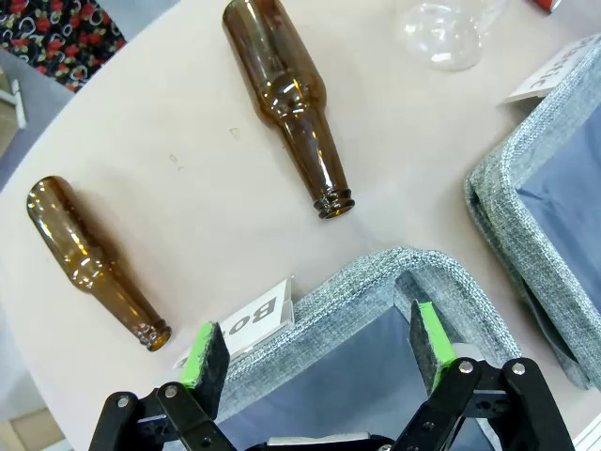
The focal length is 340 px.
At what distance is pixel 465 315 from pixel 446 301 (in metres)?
0.014

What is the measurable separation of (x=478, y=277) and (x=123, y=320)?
27.4cm

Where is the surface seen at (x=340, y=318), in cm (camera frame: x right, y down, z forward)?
(2.8, 6.3, 23.4)

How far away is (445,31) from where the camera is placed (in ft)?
0.820

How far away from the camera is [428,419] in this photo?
70 mm

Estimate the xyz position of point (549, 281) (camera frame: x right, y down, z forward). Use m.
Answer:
(0.138, 0.028, 0.151)

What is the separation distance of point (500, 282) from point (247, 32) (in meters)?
0.271

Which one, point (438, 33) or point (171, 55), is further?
point (171, 55)

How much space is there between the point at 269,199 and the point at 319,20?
0.173 m

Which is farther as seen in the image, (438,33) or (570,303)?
(438,33)

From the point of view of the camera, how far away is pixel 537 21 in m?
0.237

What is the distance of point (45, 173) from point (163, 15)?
21.9cm

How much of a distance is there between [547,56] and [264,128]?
0.285 metres

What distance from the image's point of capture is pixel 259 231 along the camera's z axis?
0.258m

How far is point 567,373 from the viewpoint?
203 millimetres

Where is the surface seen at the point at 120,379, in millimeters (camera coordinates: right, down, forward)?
(-169, 139, 265)

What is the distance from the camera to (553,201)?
0.722 ft

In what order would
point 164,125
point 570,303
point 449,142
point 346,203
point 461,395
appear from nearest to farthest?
point 461,395
point 570,303
point 346,203
point 449,142
point 164,125

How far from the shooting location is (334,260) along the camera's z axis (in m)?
0.248

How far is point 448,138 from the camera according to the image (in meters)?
0.243

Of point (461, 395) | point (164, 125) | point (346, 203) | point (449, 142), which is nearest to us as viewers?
point (461, 395)

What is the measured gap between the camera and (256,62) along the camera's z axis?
0.224m

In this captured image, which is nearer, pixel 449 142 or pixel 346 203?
pixel 346 203
